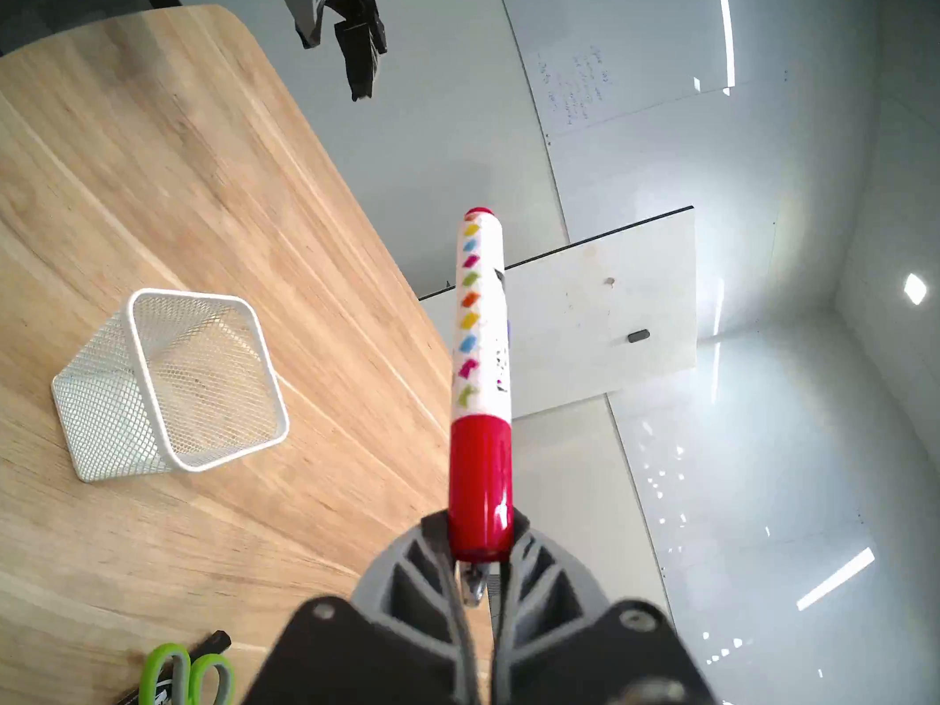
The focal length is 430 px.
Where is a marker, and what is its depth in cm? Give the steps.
Position in the image: (482, 377)
Endpoints: (452, 385), (509, 385)
Apparent span = 509 - 452 = 57 px
Real span ≈ 1.7 cm
Distance = focal length × real span / apparent span = 430 × 1.7 / 57 = 12.8 cm
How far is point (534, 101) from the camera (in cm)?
176.6
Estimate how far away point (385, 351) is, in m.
0.75
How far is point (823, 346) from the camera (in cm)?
266.5
